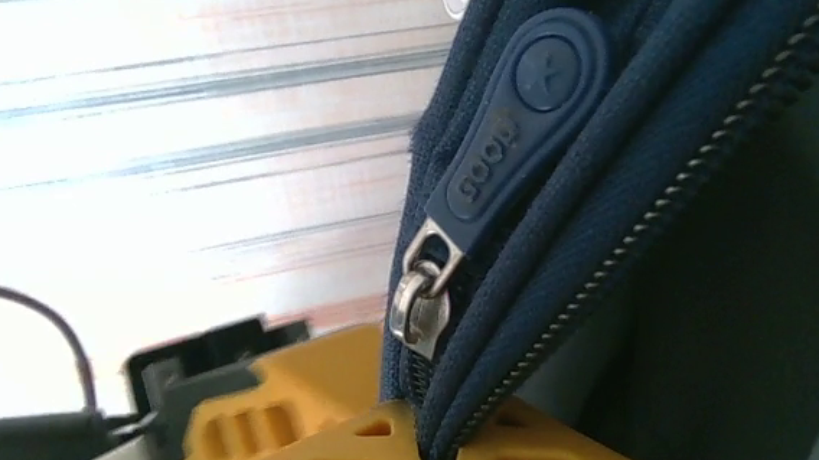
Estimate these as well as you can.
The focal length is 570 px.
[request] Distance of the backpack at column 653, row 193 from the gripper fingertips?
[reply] approx 56 mm
